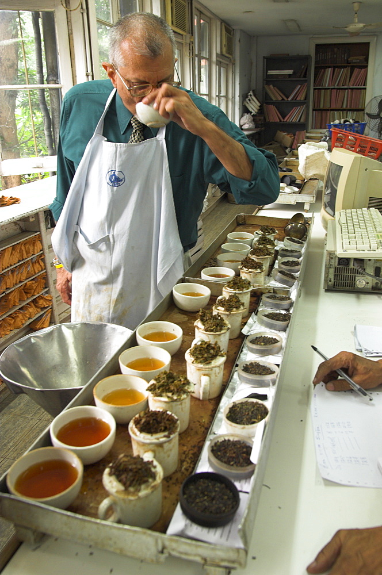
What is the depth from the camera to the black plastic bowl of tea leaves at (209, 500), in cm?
80.6
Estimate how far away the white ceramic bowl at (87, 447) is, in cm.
93.8
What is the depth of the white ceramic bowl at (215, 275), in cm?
186.8
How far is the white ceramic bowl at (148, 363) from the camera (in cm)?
122.2
